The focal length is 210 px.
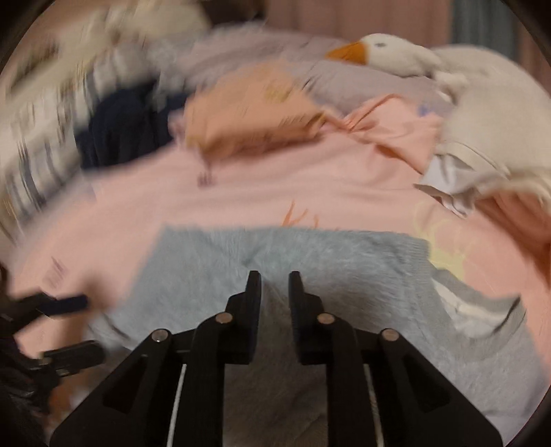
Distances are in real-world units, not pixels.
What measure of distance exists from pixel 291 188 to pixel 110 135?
0.308 m

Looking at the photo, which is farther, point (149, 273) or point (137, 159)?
point (137, 159)

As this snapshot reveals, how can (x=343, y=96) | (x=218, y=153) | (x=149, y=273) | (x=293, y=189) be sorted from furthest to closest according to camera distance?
1. (x=343, y=96)
2. (x=218, y=153)
3. (x=293, y=189)
4. (x=149, y=273)

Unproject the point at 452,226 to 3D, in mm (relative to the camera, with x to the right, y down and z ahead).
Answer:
(166, 1, 149)

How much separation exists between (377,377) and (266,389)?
0.073 metres

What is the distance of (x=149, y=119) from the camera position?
265mm

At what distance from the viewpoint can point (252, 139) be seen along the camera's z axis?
0.232 m

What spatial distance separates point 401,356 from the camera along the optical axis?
5.4 centimetres

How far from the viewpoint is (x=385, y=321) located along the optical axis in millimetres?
112

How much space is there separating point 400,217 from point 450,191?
0.264 feet

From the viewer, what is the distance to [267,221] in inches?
7.24

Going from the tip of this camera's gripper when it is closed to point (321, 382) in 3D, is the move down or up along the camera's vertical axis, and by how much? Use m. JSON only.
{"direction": "down", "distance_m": 0.056}

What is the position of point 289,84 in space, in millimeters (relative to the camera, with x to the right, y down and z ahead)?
(16, -176, 222)

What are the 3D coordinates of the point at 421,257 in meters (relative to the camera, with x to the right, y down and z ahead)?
(0.106, 0.023, 0.127)

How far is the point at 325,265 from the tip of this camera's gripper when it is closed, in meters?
0.038

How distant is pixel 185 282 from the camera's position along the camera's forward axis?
0.497 ft

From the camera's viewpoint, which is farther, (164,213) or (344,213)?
(164,213)

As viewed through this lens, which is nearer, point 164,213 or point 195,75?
point 164,213

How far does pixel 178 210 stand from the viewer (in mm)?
202

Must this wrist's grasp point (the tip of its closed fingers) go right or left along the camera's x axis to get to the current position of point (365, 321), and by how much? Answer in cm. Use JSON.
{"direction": "right", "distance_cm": 5.5}

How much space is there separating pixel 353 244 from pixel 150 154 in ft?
1.082

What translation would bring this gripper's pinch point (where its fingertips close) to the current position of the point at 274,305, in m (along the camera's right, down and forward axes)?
(-0.002, 0.016, 0.004)

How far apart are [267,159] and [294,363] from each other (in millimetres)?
215

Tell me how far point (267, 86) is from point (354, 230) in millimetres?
199

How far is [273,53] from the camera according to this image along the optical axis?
0.485 meters

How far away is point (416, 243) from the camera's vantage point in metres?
0.133

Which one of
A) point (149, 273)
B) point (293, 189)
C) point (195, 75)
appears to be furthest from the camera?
point (195, 75)
